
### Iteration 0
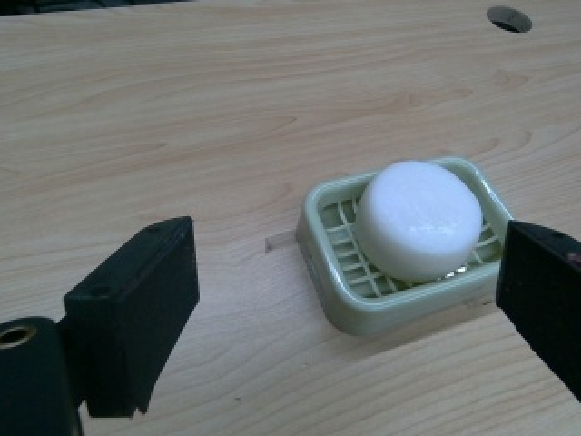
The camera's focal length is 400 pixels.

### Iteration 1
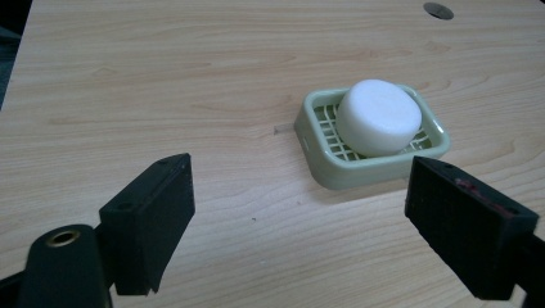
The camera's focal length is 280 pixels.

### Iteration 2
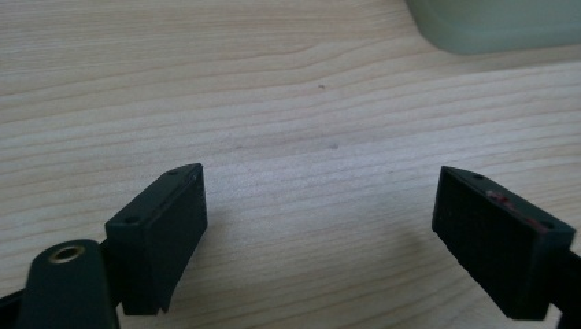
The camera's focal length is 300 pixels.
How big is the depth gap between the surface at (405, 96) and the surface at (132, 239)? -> 72 mm
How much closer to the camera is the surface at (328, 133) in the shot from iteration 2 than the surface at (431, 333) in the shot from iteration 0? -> 98 mm
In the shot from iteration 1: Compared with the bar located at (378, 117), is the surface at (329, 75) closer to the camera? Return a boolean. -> False
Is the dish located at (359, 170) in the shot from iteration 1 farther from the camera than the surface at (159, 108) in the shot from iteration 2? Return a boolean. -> True
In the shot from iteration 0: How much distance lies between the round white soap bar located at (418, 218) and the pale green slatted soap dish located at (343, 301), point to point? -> 56 mm
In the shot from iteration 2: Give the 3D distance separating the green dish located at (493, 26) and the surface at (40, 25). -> 214 mm
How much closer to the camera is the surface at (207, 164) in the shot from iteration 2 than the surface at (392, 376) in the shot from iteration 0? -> 92 mm
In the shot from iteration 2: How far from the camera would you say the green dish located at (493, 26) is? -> 132 mm
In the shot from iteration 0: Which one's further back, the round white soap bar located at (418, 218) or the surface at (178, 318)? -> The round white soap bar located at (418, 218)
